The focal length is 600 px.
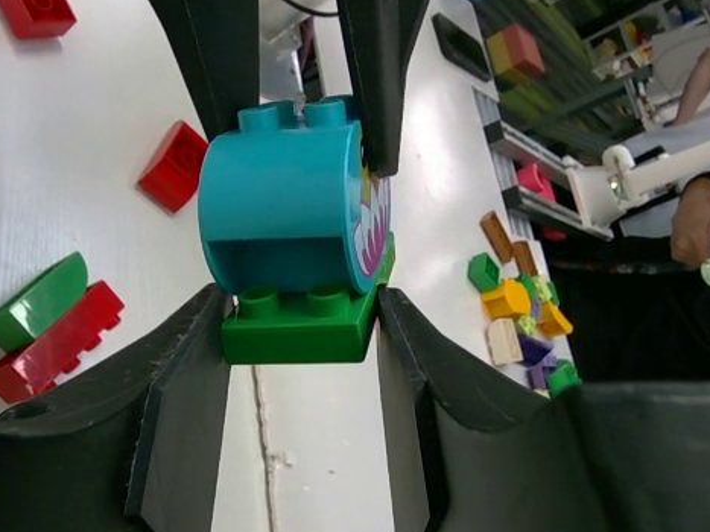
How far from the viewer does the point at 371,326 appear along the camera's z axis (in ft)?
0.445

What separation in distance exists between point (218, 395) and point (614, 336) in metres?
1.056

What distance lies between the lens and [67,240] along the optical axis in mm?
325

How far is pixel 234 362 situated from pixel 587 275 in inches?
42.30

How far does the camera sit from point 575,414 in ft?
0.116

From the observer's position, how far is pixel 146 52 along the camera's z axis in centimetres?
41.1

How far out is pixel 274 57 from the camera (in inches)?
19.75

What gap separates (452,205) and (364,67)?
0.606 meters

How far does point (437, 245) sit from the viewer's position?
65.7 centimetres

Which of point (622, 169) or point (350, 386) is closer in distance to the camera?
point (350, 386)

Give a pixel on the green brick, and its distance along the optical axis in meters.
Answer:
[295, 330], 0.120 meters

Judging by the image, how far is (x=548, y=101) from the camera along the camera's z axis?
386.1 centimetres

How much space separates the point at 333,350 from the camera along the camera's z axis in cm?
10.2

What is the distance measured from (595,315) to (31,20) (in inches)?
38.23

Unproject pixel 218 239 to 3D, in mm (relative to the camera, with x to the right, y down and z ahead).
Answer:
(-28, -6, 123)

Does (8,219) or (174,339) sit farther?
(8,219)

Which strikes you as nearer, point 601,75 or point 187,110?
point 187,110

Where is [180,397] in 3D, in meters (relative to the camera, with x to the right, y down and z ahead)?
(-0.024, 0.018, 0.081)
